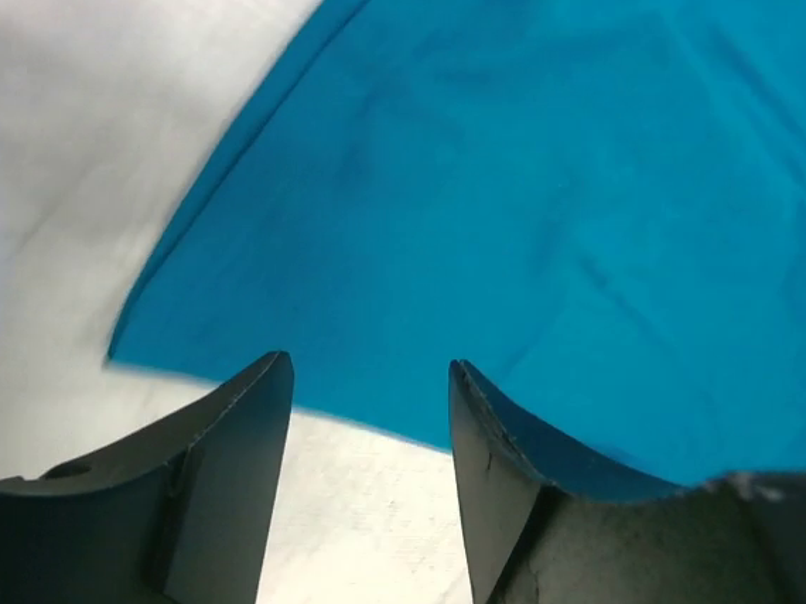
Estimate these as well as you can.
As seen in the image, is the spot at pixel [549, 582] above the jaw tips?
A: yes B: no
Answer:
B
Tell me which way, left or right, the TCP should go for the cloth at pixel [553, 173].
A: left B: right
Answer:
B
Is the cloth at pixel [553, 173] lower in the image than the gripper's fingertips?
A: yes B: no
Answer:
B
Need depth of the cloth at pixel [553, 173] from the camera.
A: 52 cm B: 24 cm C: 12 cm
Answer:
B
